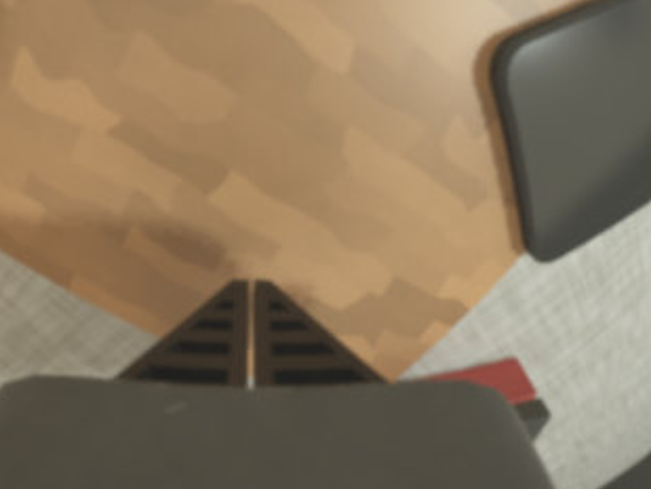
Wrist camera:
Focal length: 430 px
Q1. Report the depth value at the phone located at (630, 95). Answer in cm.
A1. 10

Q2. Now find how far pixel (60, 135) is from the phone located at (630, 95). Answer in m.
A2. 0.16

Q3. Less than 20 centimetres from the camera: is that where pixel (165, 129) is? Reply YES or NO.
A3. YES.

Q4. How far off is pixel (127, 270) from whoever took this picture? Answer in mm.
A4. 117

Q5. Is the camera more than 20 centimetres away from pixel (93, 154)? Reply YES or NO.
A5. NO.

